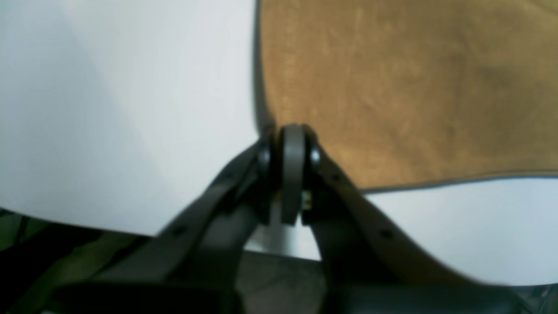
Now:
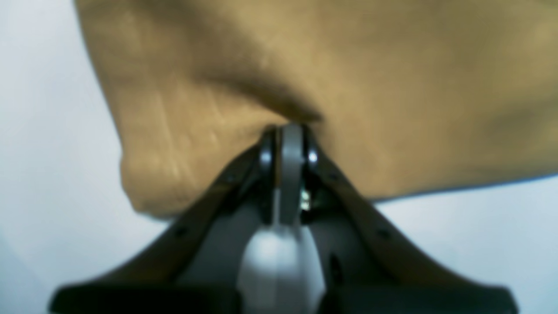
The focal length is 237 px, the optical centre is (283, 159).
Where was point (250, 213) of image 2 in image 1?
on the gripper
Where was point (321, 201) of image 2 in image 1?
on the gripper
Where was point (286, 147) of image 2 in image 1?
moved
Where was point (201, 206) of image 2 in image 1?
on the gripper
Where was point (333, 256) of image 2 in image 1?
on the gripper
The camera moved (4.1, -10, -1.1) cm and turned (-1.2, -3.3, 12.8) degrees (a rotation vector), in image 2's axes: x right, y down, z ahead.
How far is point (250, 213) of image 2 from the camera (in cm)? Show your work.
In image 1: it moves with the camera, so can't triangulate
Depth ≈ 9.5 cm
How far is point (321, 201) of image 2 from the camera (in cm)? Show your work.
In image 1: it moves with the camera, so can't triangulate
Depth ≈ 8.9 cm
